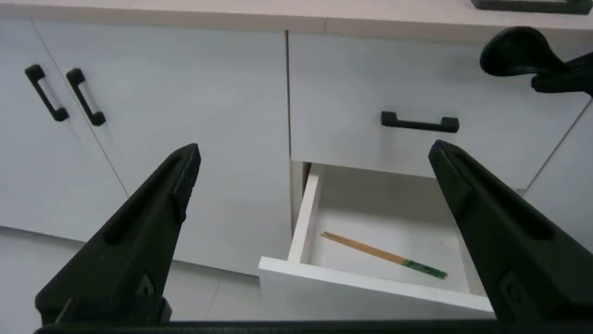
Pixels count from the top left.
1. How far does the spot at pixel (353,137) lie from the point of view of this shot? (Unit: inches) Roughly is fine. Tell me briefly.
The distance from the camera to the spot at pixel (353,137) is 18 inches.
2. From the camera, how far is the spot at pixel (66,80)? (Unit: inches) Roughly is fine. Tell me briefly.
From where the picture was taken, the spot at pixel (66,80) is about 20 inches away.
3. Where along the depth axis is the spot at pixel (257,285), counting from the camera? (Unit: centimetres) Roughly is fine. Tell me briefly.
The spot at pixel (257,285) is at a depth of 87 centimetres.
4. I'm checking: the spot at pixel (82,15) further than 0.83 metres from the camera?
No.
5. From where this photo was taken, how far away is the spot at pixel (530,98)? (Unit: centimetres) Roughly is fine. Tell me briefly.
In this image, the depth of the spot at pixel (530,98) is roughly 38 centimetres.
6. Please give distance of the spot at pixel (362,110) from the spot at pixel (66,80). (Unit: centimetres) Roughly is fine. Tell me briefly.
Going straight from the spot at pixel (362,110) to the spot at pixel (66,80) covers 50 centimetres.
